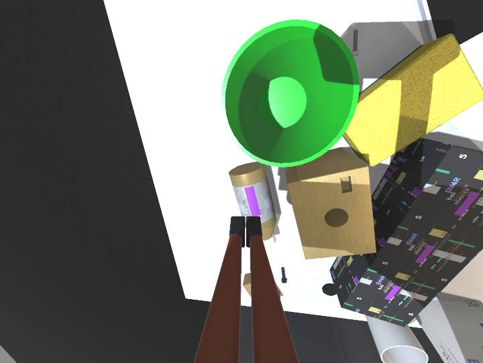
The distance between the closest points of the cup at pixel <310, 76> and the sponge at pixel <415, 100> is 2.4 centimeters.
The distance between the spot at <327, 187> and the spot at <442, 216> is 11.7 centimeters.
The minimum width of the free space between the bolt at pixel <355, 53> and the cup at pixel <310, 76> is 5.0 centimeters.
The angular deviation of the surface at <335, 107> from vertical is 7°.
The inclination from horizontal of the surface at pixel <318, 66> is 83°.
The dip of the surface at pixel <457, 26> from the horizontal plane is 0°.
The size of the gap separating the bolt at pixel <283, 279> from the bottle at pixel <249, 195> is 7.4 centimeters.
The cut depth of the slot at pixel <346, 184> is 0.6 centimeters.
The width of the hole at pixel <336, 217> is 2.2 centimeters.
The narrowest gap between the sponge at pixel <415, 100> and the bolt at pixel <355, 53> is 3.3 centimeters.
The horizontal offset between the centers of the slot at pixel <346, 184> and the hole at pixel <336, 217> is 3.6 centimeters.
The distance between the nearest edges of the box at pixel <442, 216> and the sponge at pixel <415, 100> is 0.6 centimeters.
